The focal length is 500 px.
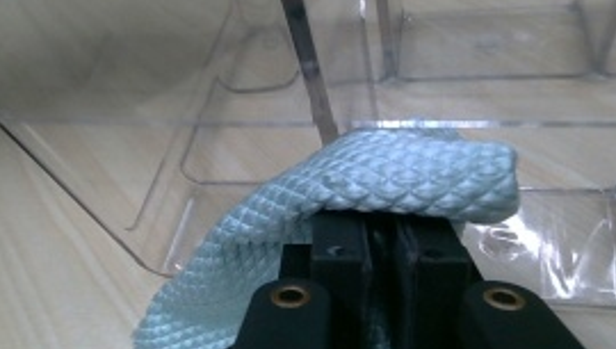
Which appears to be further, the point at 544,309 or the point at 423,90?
the point at 423,90

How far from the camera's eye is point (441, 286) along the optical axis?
0.072 meters

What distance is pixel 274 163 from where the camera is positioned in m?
0.204

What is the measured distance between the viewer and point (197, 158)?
0.704ft

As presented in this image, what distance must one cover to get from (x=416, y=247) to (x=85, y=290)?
0.149 m

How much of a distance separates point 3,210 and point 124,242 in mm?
67

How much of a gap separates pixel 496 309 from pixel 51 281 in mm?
175

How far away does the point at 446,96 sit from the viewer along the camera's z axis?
208mm

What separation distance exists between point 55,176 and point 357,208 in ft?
0.582

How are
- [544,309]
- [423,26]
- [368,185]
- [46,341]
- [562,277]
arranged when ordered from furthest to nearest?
[423,26] > [46,341] > [562,277] > [368,185] > [544,309]

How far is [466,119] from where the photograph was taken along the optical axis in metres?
0.198

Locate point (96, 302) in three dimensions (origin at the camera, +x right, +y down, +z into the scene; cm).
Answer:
(-7.6, 4.6, 17.9)

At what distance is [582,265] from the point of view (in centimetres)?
15.2

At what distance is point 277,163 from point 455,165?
123mm

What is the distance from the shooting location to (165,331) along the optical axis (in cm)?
11.6

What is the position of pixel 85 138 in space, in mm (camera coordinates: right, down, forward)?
(-105, -17, 237)

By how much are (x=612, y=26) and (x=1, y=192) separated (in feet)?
0.927

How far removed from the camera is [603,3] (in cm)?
22.5

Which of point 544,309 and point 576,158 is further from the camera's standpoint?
point 576,158

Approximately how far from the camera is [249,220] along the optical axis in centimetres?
9.7

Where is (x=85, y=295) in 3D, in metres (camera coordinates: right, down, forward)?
(-0.081, 0.044, 0.182)

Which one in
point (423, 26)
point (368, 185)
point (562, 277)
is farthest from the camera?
point (423, 26)

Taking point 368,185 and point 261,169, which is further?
point 261,169
